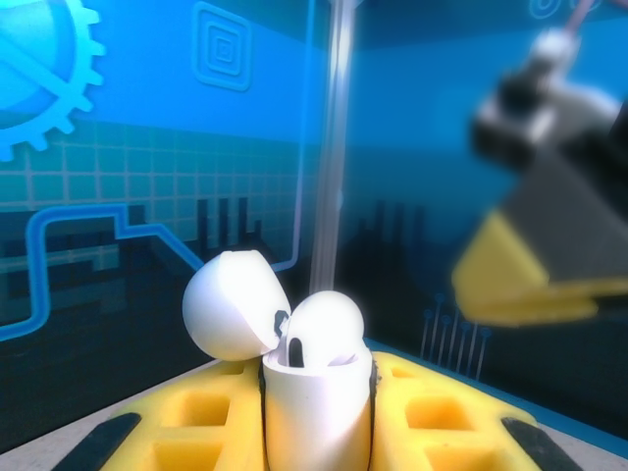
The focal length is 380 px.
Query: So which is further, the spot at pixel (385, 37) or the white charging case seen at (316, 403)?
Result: In terms of distance to the camera, between the spot at pixel (385, 37) and the white charging case seen at (316, 403) the larger belongs to the spot at pixel (385, 37).
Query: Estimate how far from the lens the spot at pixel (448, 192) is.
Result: The spot at pixel (448, 192) appears at a camera distance of 69.9 cm.
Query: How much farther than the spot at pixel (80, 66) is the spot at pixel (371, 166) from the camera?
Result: Subtracting the depth of the spot at pixel (80, 66) from that of the spot at pixel (371, 166) gives 33.3 cm.
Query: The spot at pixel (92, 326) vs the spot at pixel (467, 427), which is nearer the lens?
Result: Comparing the spot at pixel (92, 326) with the spot at pixel (467, 427), the nearer to the camera is the spot at pixel (467, 427).
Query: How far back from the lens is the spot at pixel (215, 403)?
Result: The spot at pixel (215, 403) sits 6.9 cm from the camera.
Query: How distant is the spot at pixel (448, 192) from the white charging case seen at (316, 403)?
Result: The vector from the white charging case seen at (316, 403) to the spot at pixel (448, 192) has a length of 68.8 cm.
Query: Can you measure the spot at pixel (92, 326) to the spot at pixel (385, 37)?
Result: From the spot at pixel (92, 326) to the spot at pixel (385, 37) it is 71.3 cm.
